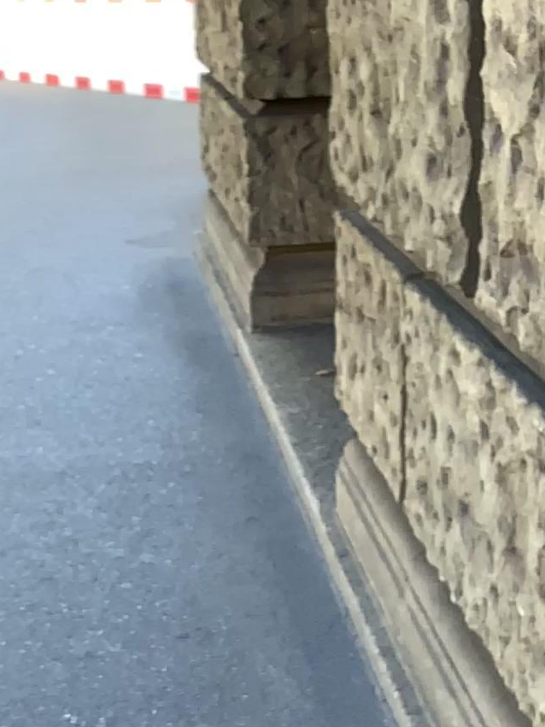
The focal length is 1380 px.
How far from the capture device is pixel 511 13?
171cm

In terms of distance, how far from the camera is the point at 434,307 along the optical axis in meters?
2.18

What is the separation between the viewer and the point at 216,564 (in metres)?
3.21

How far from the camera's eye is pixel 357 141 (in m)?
2.65

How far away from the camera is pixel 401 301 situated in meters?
2.40

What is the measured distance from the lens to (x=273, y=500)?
11.7ft

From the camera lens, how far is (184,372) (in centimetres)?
467

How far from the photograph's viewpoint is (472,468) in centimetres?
203

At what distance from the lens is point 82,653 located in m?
2.84
